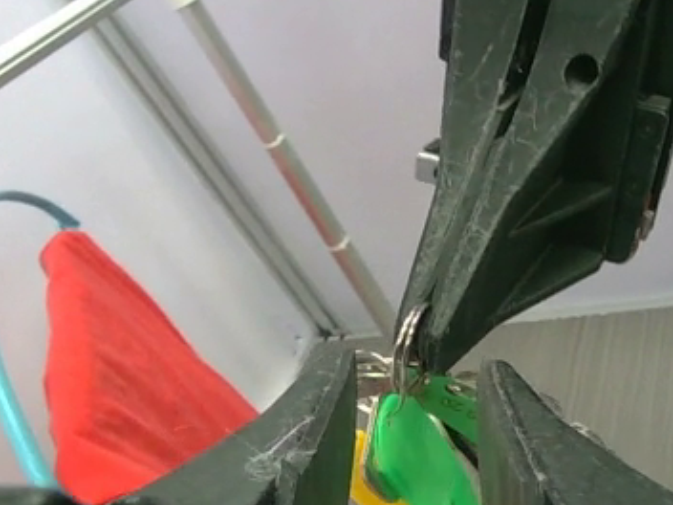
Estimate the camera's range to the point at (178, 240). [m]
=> 0.939
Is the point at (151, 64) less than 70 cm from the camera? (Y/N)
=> N
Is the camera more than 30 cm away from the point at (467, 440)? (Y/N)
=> N
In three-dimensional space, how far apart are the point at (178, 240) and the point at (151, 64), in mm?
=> 209
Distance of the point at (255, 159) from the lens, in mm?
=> 963
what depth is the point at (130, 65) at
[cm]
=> 90.5
